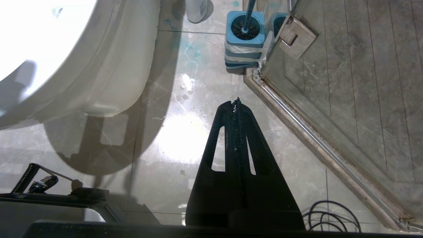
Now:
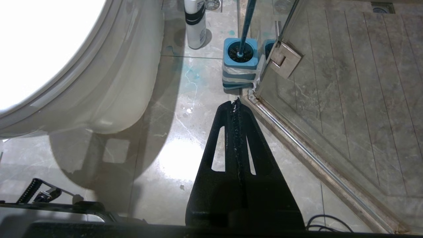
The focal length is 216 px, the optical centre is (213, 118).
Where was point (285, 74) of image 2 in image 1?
[296, 54]
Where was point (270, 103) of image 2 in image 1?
[276, 85]
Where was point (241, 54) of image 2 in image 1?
[246, 30]
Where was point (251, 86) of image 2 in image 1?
[257, 66]
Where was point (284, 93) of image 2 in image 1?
[291, 72]
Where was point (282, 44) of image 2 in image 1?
[294, 20]
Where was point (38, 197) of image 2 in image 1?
[33, 187]
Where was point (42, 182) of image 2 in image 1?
[39, 167]
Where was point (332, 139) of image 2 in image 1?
[343, 125]
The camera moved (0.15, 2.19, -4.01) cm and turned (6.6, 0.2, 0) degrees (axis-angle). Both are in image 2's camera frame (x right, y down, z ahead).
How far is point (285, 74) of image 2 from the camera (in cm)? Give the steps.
Match in image 1: (296, 54)
Lens distortion: small
With the camera's turn undone = (296, 54) rotated by (-6.6, -0.2, 0) degrees = (293, 80)
Shift in x = 293 − 285 = 8 px, too small to triangulate
Estimated depth ≈ 50.4 cm
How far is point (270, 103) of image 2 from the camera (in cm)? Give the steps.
Match in image 1: (276, 85)
Lens distortion: small
With the camera's turn undone = (276, 85) rotated by (-6.6, -0.2, 0) degrees = (275, 110)
Shift in y = 110 − 103 = 7 px, too small to triangulate
Estimated depth ≈ 66.3 cm
